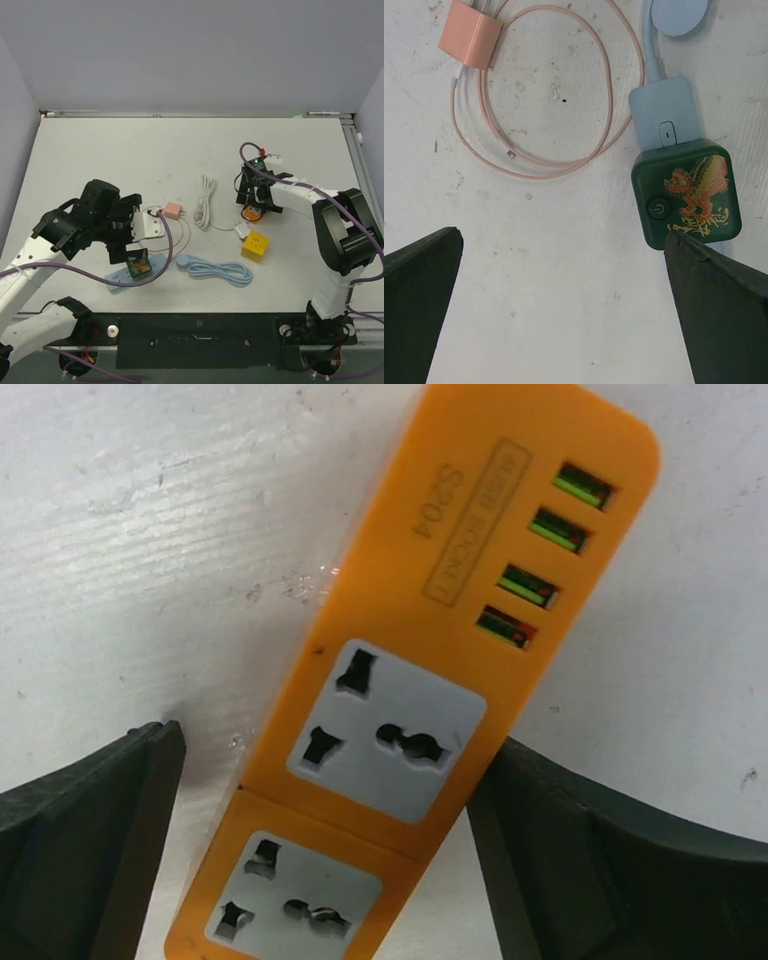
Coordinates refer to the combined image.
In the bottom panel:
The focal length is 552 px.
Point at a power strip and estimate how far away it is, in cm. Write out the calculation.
Location: (455, 635)
Edge pixels: (306, 641), (503, 740)
Size in the image = sqrt((503 - 306)^2 + (740 - 641)^2) = 220 px
Actual size: about 4.8 cm
Distance = focal length * actual size / size in the image = 552 * 4.8 / 220 = 12.0 cm
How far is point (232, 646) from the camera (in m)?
0.14
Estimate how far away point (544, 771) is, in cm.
10.4
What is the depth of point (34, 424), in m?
0.13
